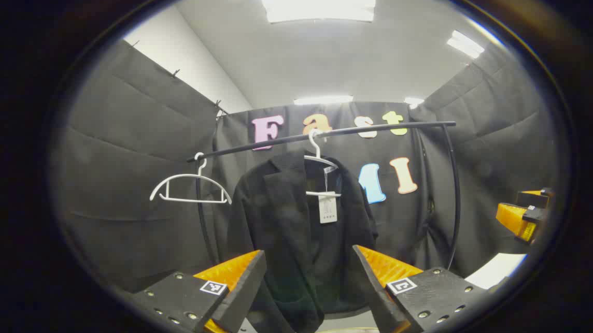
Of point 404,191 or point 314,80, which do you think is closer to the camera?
point 404,191

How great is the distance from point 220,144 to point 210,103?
50.5cm

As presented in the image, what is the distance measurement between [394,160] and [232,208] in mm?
1213

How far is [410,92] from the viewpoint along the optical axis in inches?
84.00

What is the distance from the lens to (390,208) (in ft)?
3.413

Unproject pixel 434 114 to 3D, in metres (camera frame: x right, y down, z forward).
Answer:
(1.181, -0.523, 0.990)

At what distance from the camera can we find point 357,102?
4.543 ft

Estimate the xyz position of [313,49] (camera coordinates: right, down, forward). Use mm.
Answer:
(206, -1836, 1735)

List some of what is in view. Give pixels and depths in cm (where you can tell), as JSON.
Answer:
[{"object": "white hanger", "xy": [321, 178]}, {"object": "dark jacket", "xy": [296, 237], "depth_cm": 31.6}, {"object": "paper tag", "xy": [328, 207], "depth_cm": 46.0}, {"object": "black rail", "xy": [329, 133], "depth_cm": 47.2}]

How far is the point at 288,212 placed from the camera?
12.86 inches

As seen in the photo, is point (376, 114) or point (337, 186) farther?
point (376, 114)

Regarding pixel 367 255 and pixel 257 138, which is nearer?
pixel 367 255

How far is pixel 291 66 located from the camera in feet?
6.714

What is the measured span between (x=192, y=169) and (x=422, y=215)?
174.9 cm

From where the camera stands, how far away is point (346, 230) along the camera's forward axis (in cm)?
43.9

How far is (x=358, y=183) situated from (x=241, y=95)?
2.740 meters

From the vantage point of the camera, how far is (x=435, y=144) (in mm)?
918

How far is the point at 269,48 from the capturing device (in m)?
1.687
